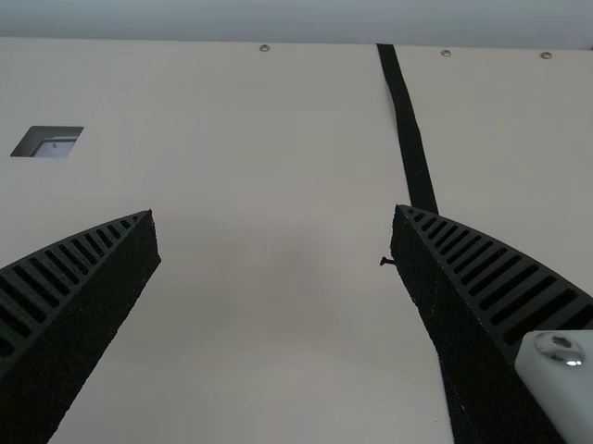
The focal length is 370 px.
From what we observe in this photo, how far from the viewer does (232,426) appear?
0.236 metres

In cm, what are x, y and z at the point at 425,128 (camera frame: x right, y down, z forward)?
(14.6, -10.7, 41.3)

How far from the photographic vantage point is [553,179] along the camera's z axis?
14.46 inches

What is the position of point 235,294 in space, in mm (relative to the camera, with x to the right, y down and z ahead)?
(-49, 58, 291)

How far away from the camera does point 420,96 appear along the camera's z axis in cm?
44.9

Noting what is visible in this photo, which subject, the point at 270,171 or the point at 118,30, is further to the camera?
the point at 118,30

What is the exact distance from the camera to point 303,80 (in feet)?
1.541

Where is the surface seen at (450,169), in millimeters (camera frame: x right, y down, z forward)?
(158, -54, 374)

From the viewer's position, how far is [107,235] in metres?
0.100

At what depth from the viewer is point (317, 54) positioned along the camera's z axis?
1.666 ft

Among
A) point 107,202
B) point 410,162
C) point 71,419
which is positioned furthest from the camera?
point 410,162

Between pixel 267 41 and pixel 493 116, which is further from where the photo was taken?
pixel 267 41

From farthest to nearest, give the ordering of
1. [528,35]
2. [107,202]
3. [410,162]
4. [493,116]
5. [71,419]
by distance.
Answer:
1. [528,35]
2. [493,116]
3. [410,162]
4. [107,202]
5. [71,419]

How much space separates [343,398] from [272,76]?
392 mm

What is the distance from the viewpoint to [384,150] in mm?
391

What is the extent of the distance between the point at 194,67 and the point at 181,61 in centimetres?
2.6

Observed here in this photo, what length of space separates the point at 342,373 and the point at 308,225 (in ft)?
0.429

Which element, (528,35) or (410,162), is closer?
(410,162)

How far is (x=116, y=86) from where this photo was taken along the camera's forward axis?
464 millimetres

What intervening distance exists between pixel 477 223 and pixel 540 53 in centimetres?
35.3

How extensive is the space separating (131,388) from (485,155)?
39.2 cm

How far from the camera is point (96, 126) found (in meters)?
0.417

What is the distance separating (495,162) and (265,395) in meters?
0.322
